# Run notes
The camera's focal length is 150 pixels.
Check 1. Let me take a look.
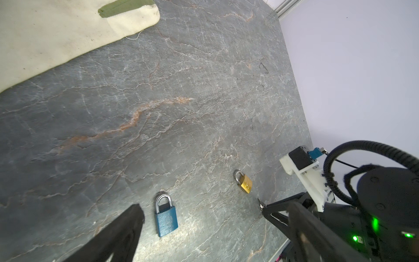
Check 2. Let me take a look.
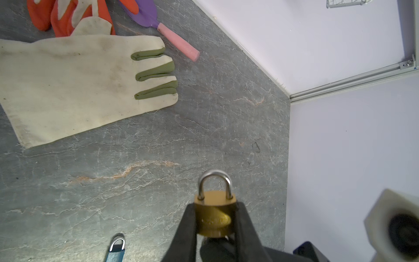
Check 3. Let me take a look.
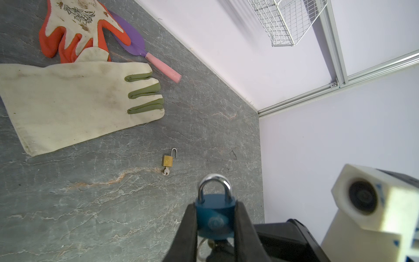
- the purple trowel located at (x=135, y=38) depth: 38.1 centimetres
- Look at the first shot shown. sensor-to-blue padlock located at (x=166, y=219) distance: 18.0 centimetres
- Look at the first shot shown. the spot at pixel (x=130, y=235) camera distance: 8.3 centimetres
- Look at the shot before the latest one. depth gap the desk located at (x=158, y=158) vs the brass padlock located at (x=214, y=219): 22.4 centimetres
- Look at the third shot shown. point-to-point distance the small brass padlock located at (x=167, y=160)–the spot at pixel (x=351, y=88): 80.3 centimetres
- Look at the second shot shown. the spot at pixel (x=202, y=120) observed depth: 38.2 centimetres
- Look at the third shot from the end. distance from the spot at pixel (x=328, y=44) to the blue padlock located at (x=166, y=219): 71.8 centimetres
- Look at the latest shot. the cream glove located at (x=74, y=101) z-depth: 26.3 centimetres
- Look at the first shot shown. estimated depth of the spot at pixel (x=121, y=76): 19.3 centimetres
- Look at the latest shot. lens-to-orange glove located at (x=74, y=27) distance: 27.9 centimetres
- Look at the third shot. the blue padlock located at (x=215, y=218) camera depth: 8.5 centimetres
